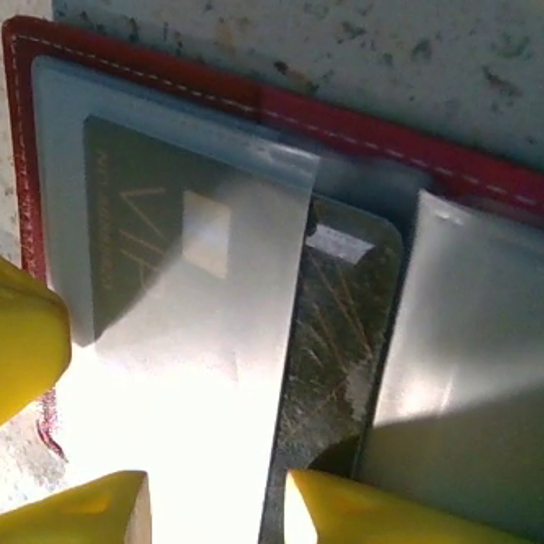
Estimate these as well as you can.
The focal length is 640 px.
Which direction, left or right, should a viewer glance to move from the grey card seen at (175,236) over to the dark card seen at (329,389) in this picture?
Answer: Right
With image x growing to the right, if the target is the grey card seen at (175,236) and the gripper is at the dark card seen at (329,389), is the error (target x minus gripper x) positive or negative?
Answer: Negative
